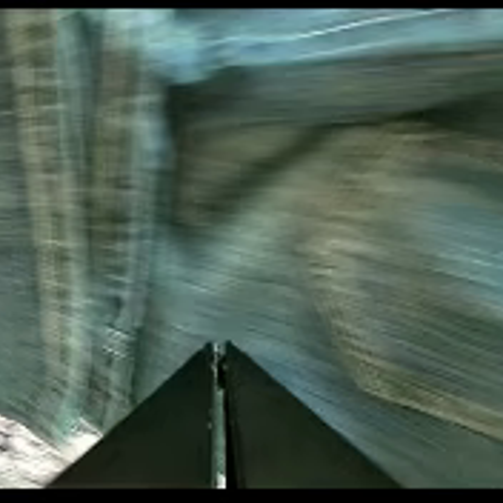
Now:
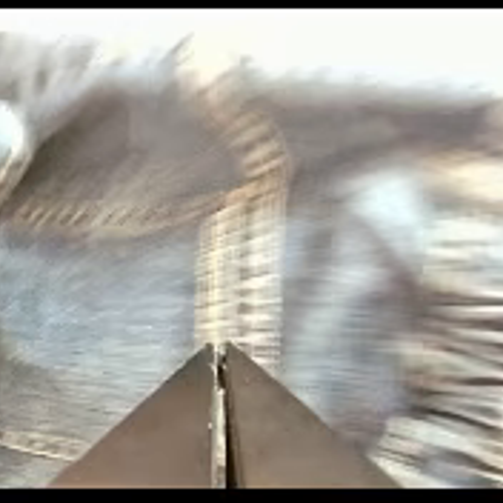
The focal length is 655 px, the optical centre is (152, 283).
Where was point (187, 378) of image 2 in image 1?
on the gripper
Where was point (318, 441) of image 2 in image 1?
on the gripper
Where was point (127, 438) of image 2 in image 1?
on the gripper
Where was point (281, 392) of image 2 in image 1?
on the gripper
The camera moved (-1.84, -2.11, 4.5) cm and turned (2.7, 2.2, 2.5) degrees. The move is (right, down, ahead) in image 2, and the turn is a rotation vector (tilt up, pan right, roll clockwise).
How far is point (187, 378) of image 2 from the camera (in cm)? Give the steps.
Same point in image 1: it moves with the camera, so can't triangulate
Estimated depth ~ 13.8 cm
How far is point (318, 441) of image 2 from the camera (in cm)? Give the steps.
Same point in image 1: it moves with the camera, so can't triangulate
Estimated depth ~ 11.2 cm
